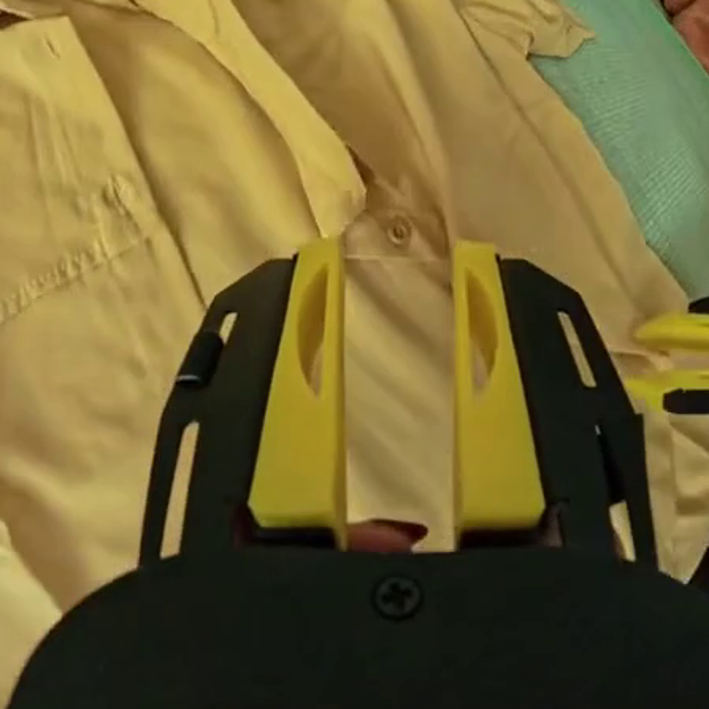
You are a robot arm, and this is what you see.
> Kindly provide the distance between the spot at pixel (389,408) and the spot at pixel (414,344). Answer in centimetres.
Around 4.1 cm, point to point.
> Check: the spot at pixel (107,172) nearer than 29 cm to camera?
yes
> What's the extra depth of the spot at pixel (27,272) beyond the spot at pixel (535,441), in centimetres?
The spot at pixel (27,272) is 11.3 cm farther back.
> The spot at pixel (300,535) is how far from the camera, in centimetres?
It's 6.9 cm away.
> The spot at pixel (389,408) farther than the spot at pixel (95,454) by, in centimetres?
5.9 cm farther.
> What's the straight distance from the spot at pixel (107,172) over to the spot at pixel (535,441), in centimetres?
Somewhere around 23.6 cm.
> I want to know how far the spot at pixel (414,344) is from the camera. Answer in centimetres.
Estimated at 26.4 cm.
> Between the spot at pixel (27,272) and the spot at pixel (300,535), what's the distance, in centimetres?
About 20.2 cm, straight-line.
